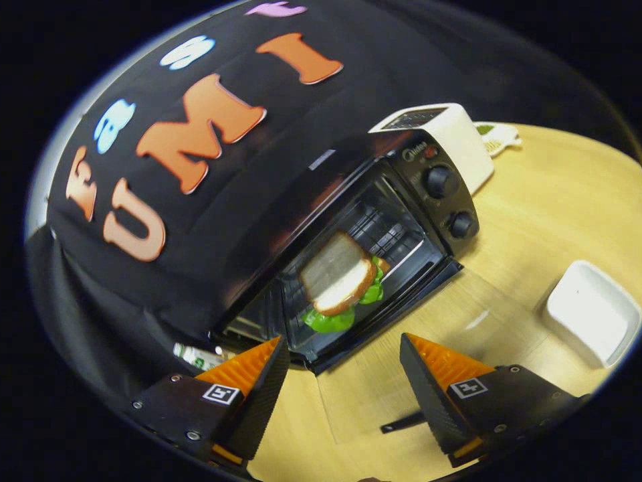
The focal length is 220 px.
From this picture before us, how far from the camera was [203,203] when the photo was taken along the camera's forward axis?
22.07 inches

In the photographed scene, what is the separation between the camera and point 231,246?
649mm

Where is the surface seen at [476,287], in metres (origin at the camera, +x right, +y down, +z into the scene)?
(0.185, 0.063, 0.209)

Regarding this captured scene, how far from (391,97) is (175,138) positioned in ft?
2.089

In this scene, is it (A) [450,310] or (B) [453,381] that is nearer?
(B) [453,381]

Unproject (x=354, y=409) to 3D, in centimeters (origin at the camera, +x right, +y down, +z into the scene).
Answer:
(3.6, 24.5, 19.5)

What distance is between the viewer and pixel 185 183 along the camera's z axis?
0.516 meters

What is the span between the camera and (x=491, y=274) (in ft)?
0.668

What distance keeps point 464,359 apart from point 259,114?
652 millimetres

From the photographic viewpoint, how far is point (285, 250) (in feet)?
0.594

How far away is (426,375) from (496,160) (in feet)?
1.464

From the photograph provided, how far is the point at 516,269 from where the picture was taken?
180mm

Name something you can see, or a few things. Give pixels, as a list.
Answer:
- open toaster oven (373, 221)
- sandwich (340, 275)

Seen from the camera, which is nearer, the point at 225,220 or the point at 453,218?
the point at 453,218

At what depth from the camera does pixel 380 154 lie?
171 millimetres

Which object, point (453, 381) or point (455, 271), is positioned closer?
point (453, 381)

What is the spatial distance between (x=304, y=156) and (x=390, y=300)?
0.483 metres

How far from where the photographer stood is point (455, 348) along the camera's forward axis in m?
0.178
